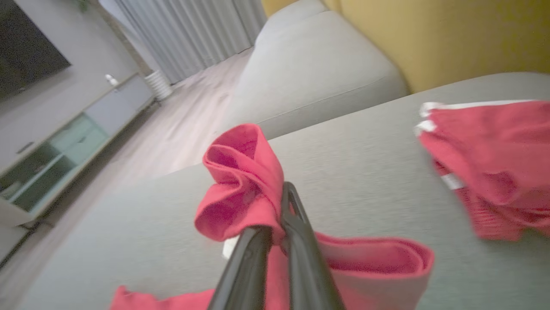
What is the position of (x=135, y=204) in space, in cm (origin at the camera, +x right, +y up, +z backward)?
(-32.1, -7.5, -48.1)

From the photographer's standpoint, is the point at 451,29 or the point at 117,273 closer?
the point at 117,273

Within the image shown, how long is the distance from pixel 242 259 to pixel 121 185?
1.90 meters

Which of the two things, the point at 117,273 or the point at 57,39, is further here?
the point at 57,39

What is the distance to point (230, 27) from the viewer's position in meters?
3.20

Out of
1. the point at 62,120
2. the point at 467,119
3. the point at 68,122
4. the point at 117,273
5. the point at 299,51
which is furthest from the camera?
the point at 62,120

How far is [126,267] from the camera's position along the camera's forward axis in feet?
1.10

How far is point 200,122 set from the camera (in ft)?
5.98

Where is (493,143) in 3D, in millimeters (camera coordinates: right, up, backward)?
(201, 26, -186)

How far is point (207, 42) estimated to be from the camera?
3359 mm

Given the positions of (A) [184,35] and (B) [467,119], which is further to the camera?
(A) [184,35]

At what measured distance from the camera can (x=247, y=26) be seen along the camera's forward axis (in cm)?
317.7

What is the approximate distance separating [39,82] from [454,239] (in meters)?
3.06

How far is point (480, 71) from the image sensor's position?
1.341 feet

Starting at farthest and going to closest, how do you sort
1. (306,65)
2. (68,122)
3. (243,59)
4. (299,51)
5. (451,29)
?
(243,59) > (68,122) > (299,51) > (306,65) > (451,29)

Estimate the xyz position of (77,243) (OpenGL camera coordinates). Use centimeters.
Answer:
(-45.9, -16.5, -47.5)

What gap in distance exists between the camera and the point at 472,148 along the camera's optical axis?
7.07 inches

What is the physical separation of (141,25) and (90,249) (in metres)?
4.11

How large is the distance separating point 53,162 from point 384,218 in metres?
2.40

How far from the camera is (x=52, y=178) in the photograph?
1.67 m

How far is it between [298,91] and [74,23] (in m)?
3.34

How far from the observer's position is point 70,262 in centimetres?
42.6

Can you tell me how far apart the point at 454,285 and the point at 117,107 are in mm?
2941
